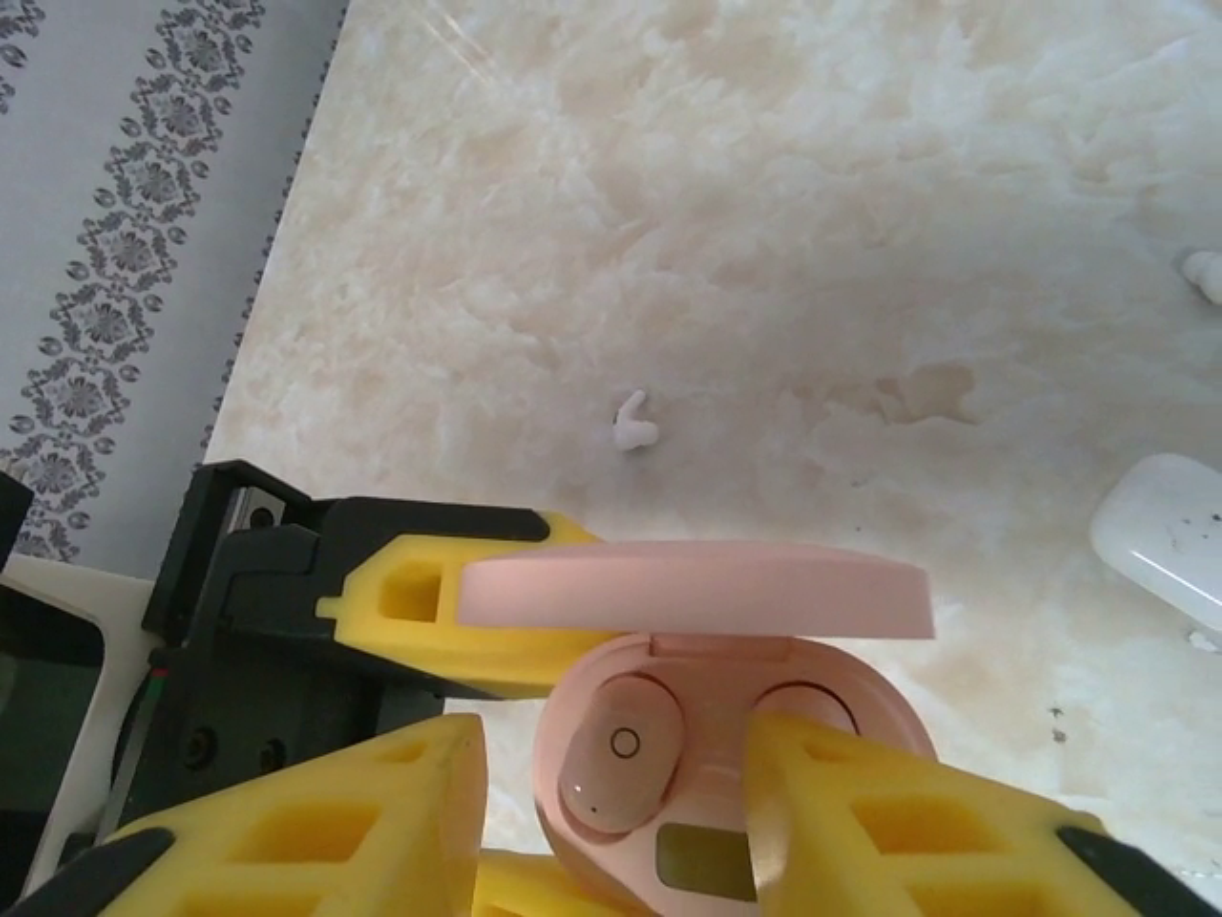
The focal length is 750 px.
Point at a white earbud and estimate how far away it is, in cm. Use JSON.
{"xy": [632, 423], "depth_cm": 37.4}
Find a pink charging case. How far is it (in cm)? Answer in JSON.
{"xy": [697, 583], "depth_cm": 7.6}
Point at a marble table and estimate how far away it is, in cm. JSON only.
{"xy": [764, 230], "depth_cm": 37.6}
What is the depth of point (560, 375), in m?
0.419
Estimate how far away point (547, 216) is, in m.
0.456
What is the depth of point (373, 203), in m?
0.551
